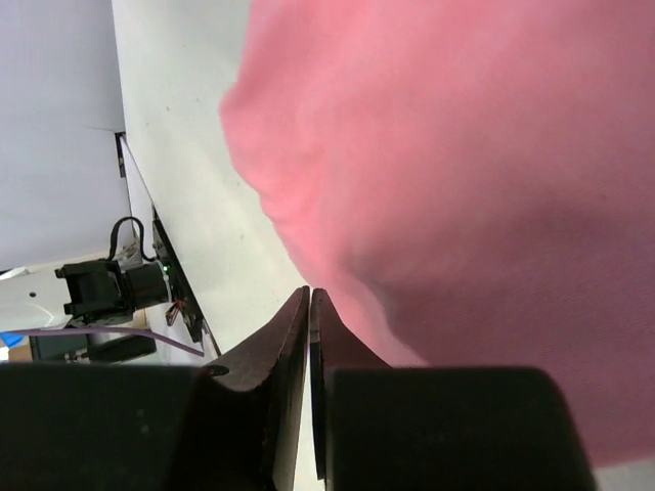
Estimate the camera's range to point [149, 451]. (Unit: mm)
29 mm

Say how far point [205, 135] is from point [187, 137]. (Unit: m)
0.053 m

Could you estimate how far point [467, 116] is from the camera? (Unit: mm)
106 mm

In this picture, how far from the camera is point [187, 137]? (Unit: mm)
392 mm

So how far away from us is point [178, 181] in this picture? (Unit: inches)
18.1 in

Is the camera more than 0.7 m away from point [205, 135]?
no

